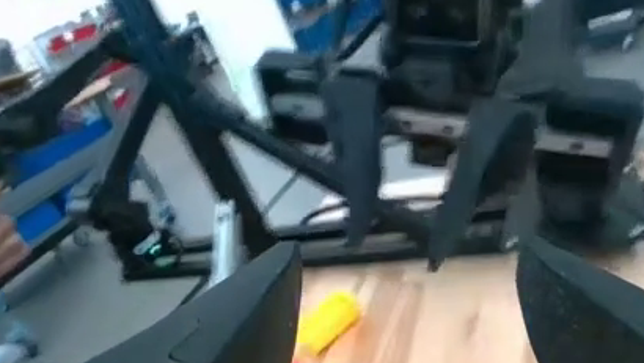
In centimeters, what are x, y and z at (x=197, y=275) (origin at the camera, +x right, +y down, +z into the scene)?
(-16.9, 12.9, 71.3)

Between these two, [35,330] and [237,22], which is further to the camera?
[237,22]

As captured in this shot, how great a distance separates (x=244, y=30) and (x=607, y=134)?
13.541ft

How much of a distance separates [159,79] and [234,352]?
51.1 cm

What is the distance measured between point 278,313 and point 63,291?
343.7 cm

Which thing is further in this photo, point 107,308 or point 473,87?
point 107,308

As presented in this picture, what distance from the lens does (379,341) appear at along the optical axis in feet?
1.510

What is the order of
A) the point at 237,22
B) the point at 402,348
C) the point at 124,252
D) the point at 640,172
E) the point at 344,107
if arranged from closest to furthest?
1. the point at 344,107
2. the point at 402,348
3. the point at 640,172
4. the point at 124,252
5. the point at 237,22

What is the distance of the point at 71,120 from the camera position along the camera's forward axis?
286.2cm

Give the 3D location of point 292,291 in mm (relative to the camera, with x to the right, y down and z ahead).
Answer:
(-5, 21, 97)

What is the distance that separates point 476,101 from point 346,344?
31.8 centimetres

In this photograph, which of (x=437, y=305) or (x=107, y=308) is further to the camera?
(x=107, y=308)

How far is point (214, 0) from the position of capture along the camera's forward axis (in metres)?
3.969

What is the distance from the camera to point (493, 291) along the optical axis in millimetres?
456

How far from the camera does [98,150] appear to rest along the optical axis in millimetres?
2889

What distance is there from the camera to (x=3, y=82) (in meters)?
2.505

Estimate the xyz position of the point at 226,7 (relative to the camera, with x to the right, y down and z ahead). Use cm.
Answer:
(-73.0, -135.6, 401.2)

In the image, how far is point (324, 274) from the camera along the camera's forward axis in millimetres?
592

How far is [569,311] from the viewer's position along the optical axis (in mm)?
81

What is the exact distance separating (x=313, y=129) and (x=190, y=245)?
52.3 centimetres

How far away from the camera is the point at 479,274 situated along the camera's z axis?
0.483 meters

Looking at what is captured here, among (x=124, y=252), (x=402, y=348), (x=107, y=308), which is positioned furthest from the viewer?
(x=107, y=308)
